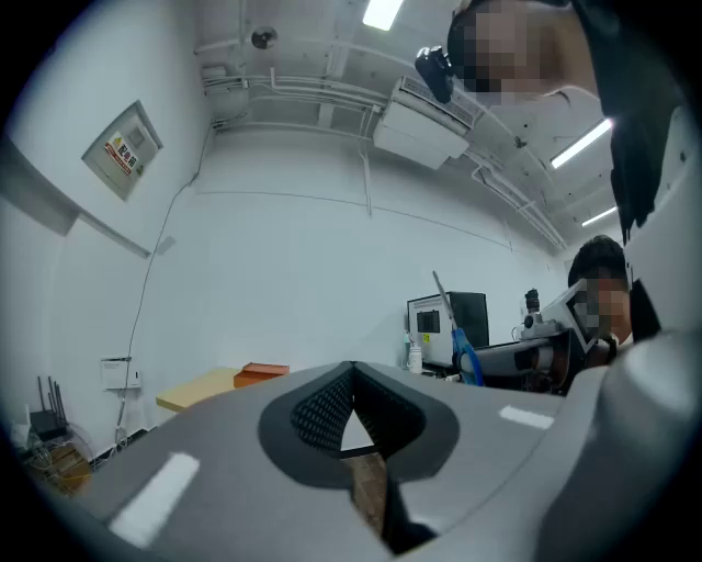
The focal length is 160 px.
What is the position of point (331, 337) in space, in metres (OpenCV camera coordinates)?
(-0.129, 0.402, 1.094)

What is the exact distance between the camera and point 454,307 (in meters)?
0.796

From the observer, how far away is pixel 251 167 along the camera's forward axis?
1.295 meters

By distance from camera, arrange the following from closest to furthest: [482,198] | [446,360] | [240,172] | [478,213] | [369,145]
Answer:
[446,360] < [240,172] < [369,145] < [478,213] < [482,198]

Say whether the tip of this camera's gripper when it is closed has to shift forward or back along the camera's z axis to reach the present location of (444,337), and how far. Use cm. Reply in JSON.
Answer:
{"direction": "forward", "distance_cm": 69.6}

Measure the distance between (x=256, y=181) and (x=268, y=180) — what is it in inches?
4.44

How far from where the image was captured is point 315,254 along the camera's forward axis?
122.9cm

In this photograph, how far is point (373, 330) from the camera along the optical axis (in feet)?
3.859

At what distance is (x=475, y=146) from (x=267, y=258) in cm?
264.0

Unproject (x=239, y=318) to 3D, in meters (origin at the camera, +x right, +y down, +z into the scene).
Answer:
(-0.746, 0.269, 0.976)

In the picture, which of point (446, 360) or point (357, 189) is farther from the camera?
point (357, 189)

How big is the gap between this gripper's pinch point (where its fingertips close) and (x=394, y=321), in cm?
120.5

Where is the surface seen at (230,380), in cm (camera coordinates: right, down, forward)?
(-63.6, 54.0, 68.5)

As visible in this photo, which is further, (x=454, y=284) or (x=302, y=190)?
(x=454, y=284)

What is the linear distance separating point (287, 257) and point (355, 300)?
1.947 feet

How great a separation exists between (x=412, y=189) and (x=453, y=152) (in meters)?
0.669

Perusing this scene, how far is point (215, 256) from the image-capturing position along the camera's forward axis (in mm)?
1034

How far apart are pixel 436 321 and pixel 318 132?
2.334 m

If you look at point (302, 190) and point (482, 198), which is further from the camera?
point (482, 198)

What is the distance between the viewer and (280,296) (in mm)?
1085

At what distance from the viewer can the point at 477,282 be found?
1.606m

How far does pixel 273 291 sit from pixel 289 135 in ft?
5.970

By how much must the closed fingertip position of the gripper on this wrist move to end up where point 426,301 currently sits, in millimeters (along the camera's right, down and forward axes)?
(475, 90, 890)

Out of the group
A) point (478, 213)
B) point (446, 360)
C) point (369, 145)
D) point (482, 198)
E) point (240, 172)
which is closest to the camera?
point (446, 360)

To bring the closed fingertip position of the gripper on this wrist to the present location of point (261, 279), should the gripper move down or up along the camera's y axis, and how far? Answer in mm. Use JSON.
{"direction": "up", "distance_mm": 51}

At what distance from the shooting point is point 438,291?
4.653 ft

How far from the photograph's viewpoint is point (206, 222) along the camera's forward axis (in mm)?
1073
